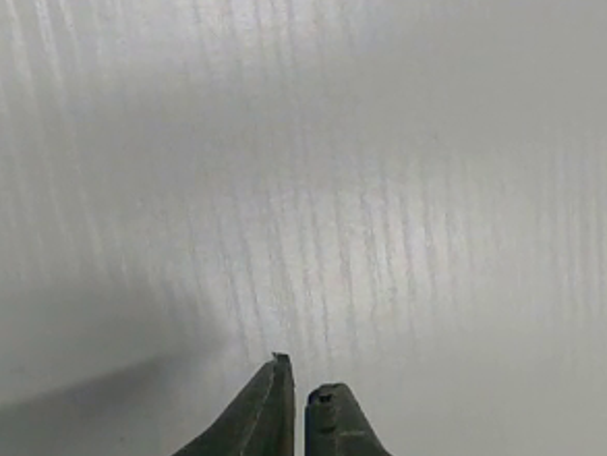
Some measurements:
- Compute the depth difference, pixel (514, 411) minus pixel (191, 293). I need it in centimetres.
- 3.9 cm
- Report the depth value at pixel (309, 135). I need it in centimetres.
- 17.7 cm
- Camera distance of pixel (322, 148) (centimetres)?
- 17.8 cm
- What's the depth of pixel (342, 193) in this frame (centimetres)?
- 18.2 cm
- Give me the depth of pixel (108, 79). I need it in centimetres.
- 15.9 cm
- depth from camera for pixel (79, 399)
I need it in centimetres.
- 16.3 cm
